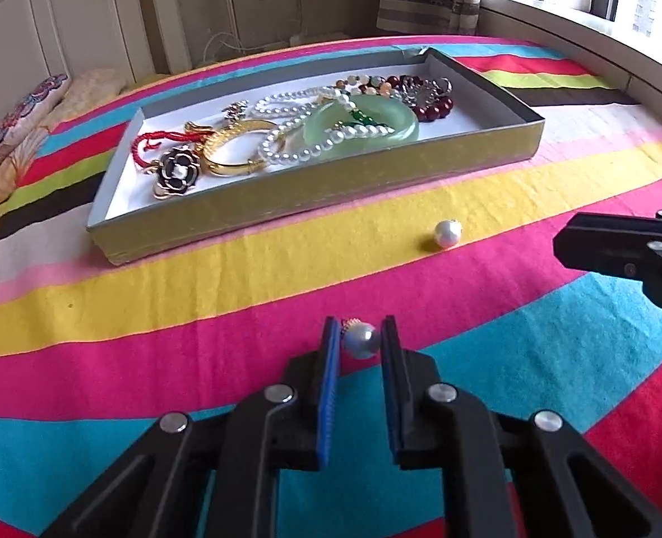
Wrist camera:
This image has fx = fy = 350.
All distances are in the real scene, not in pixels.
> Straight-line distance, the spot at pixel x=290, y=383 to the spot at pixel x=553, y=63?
In the real scene, the spot at pixel x=290, y=383 and the spot at pixel x=553, y=63 are separated by 534 millimeters, point to point.
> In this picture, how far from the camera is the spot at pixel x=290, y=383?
The depth at the spot at pixel x=290, y=383 is 91 millimeters.
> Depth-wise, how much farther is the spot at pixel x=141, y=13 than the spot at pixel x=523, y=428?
Relative to the camera, the spot at pixel x=141, y=13 is deeper than the spot at pixel x=523, y=428 by 667 millimeters.
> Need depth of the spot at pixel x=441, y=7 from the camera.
Measured from the camera, the spot at pixel x=441, y=7 is 656 millimeters away.
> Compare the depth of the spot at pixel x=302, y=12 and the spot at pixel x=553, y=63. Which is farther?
Given the spot at pixel x=302, y=12 and the spot at pixel x=553, y=63, the farther one from the lens is the spot at pixel x=302, y=12.
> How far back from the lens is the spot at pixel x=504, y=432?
Along the camera's viewing axis, the spot at pixel x=504, y=432 is 69 millimeters out.
